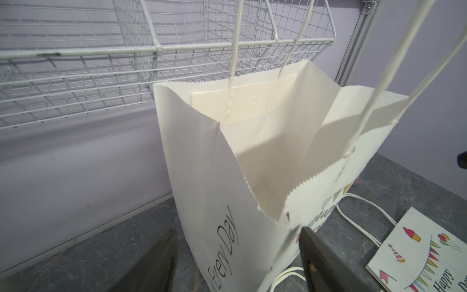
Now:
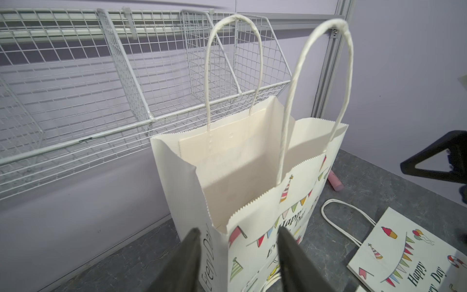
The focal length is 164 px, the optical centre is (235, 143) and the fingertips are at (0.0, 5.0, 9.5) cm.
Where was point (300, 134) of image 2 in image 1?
[340, 108]
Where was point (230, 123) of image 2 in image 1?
[255, 83]
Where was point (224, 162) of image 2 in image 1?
[241, 136]
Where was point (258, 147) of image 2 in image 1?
[279, 124]
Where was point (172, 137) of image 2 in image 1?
[183, 87]
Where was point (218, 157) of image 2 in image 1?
[234, 128]
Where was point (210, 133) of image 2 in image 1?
[231, 93]
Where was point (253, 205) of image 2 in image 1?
[314, 179]
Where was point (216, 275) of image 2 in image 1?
[231, 272]
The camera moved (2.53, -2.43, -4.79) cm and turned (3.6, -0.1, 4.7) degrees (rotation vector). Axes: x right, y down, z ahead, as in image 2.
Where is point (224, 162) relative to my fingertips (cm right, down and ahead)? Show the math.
Same point in image 1: (241, 136)
Lens distortion: small
Corrected for the turn = (241, 136) rotated by (-3.6, 0.1, -4.7) degrees = (241, 146)
Shift in x = 241 - 224 = 17 px
Pixels from centre = 241 - 235 = 6 px
Depth = (focal length * move right - pixels from centre * move ahead) / shift = (164 * 2.53 - 6 * (-4.79)) / 17 = (414.92 - (-28.74)) / 17 = 443.66 / 17 = 26.1 cm
Right of the camera ≈ -1.7 cm
Down from the camera ≈ 2.7 cm
Offset = (right, down, depth) - fingertips = (-1.7, 2.7, 26.1) - (0.0, 5.0, 9.5) = (-1.7, -2.3, 16.6) cm
Would closing now pinch that exact spot? no
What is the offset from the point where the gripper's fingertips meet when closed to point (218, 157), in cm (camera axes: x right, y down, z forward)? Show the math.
Same point in image 1: (234, 128)
Lens distortion: small, but non-square pixels can throw off triangulation
Depth ≈ 24.0 cm
Right of the camera ≈ -2.6 cm
Down from the camera ≈ 1.9 cm
Offset = (right, down, depth) - fingertips = (-2.6, 1.9, 24.0) - (0.0, 5.0, 9.5) = (-2.6, -3.1, 14.5) cm
Would closing now pinch that exact spot? no
